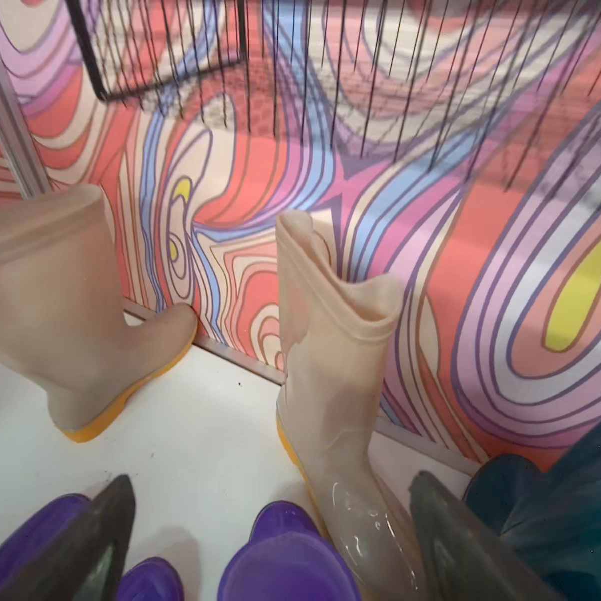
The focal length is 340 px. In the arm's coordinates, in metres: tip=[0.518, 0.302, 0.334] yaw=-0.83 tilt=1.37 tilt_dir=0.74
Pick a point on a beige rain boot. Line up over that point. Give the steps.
Beige rain boot: pixel (16, 274)
Spot straight below the gripper: (271, 560)
Error right in the picture ≈ -0.228 m
Error up in the picture ≈ 0.200 m
Picture right, in the arm's axes = (cos(yaw), sin(yaw)) = (cos(-0.83), sin(-0.83)) = (0.675, -0.738)
Picture up, in the arm's axes = (-sin(yaw), cos(yaw)) = (0.738, 0.675)
Move = error right × picture right + error up × picture up = -0.228 × (0.675, -0.738) + 0.200 × (0.738, 0.675) = (-0.006, 0.303) m
New position = tip + move = (0.518, 0.302) + (-0.006, 0.303) = (0.512, 0.605) m
Length of the move = √((-0.006)² + 0.303²) = 0.303 m
Lined up to begin with (within 0.02 m)? 0.303 ≥ 0.02, so no
